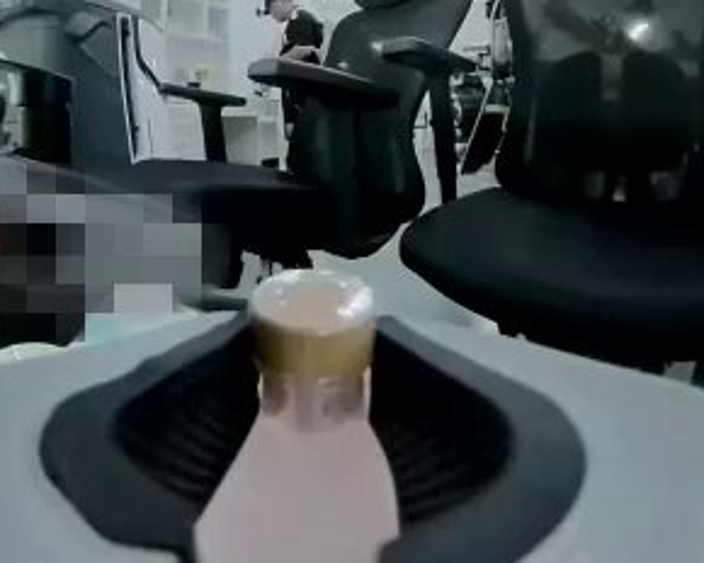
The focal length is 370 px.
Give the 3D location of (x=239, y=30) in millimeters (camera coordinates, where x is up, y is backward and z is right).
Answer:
(2279, -2732, -1046)

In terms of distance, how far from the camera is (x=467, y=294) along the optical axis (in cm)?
49.1

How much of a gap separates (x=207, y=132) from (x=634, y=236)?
97.3cm

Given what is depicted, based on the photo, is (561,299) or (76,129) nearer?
(561,299)

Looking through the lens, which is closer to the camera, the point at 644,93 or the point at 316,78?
the point at 316,78

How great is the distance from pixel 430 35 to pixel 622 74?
443 mm

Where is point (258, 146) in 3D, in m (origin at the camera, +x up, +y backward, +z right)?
(1.119, -2.913, -0.799)

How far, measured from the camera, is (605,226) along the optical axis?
1.988ft

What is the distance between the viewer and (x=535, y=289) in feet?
1.448

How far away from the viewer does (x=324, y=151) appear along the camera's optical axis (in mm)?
974

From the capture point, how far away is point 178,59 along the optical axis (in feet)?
7.389

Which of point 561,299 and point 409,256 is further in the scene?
point 409,256

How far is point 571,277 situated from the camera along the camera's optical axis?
445 millimetres

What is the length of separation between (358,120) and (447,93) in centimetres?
21.9

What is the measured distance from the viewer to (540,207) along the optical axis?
69.7cm

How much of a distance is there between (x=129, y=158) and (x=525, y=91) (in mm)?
1326

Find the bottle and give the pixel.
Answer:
(302, 496)

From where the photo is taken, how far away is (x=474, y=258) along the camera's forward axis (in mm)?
507
